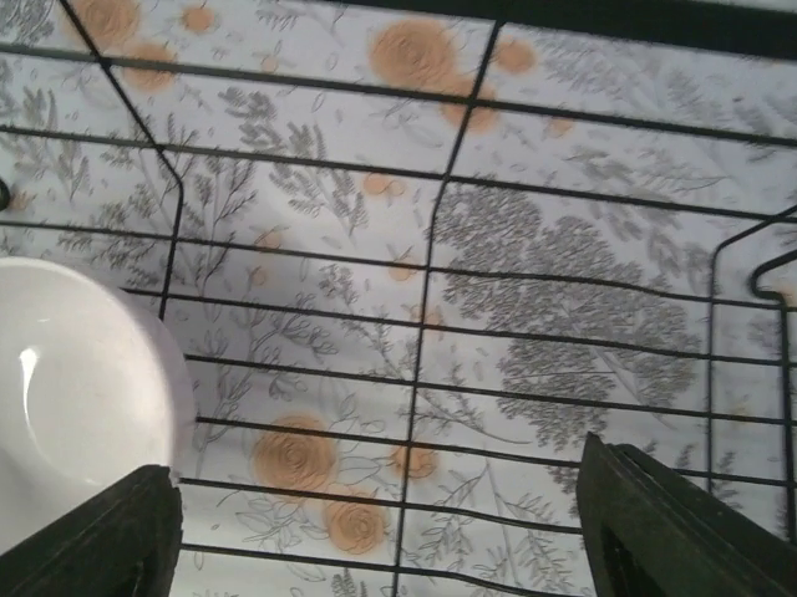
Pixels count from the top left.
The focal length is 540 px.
sideways move to the rack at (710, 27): right: 0.079 m
the rack approach depth from the fingertips: 0.074 m
lateral gap from the gripper to the white bowl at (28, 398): left: 0.145 m
gripper approach offset of the white bowl: 0.107 m
